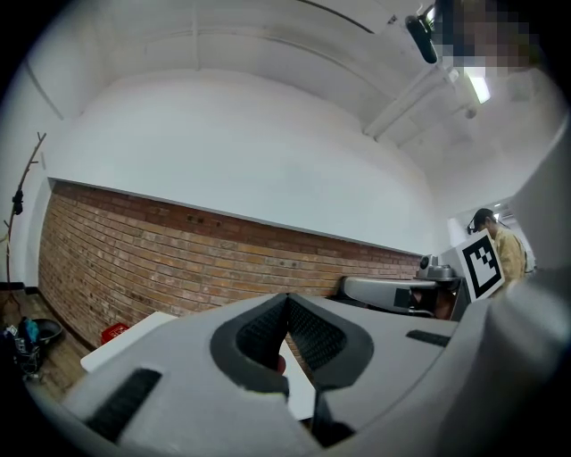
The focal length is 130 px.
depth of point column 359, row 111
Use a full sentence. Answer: Point column 359, row 111 appears at a camera distance of 128.4 cm.
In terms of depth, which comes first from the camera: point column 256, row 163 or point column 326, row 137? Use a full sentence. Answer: Of point column 256, row 163 and point column 326, row 137, the lower depth value goes to point column 256, row 163.
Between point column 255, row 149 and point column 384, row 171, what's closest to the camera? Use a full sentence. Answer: In this photo, of point column 255, row 149 and point column 384, row 171, the one closer to the camera is point column 255, row 149.
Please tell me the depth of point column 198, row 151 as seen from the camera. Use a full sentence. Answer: Measured from the camera, point column 198, row 151 is 71.6 cm away.
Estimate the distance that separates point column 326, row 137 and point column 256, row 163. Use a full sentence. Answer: Point column 326, row 137 and point column 256, row 163 sit about 72.9 cm from each other.
